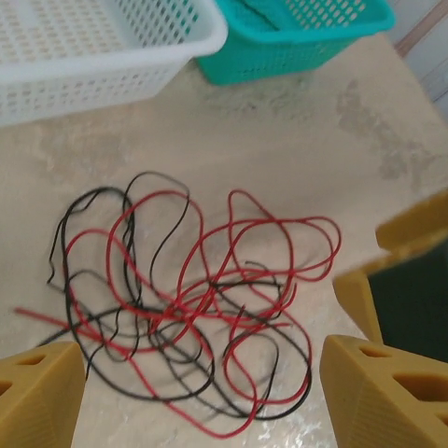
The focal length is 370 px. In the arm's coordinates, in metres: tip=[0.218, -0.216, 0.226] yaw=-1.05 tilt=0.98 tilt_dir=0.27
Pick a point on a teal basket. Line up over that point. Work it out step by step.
Teal basket: pixel (277, 36)
Going straight down, the gripper lands at: (98, 390)
Gap right in the picture ≈ 0.112 m
Gap up in the picture ≈ 0.301 m
Picture right, in the arm's axes = (cos(yaw), sin(yaw)) = (cos(-1.05), sin(-1.05)) = (0.498, -0.867)
Picture up, in the arm's axes = (-sin(yaw), cos(yaw)) = (0.867, 0.498)
Move = gap right × picture right + gap up × picture up = 0.112 × (0.498, -0.867) + 0.301 × (0.867, 0.498) = (0.317, 0.053) m
Target = tip + move = (0.218, -0.216) + (0.317, 0.053) = (0.535, -0.163) m
Length of the move = √(0.317² + 0.053²) = 0.321 m
Lined up already (within 0.02 m)? 0.321 ≥ 0.02, so no
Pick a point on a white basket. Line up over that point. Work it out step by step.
White basket: pixel (45, 39)
Going straight down, the gripper lands at: (98, 390)
Gap right in the picture ≈ -0.100 m
Gap up in the picture ≈ 0.324 m
Picture right, in the arm's axes = (cos(yaw), sin(yaw)) = (cos(-1.05), sin(-1.05)) = (0.498, -0.867)
Picture up, in the arm's axes = (-sin(yaw), cos(yaw)) = (0.867, 0.498)
Move = gap right × picture right + gap up × picture up = -0.100 × (0.498, -0.867) + 0.324 × (0.867, 0.498) = (0.231, 0.248) m
Target = tip + move = (0.218, -0.216) + (0.231, 0.248) = (0.449, 0.032) m
Length of the move = √(0.231² + 0.248²) = 0.339 m
Lined up already (within 0.02 m)? 0.339 ≥ 0.02, so no
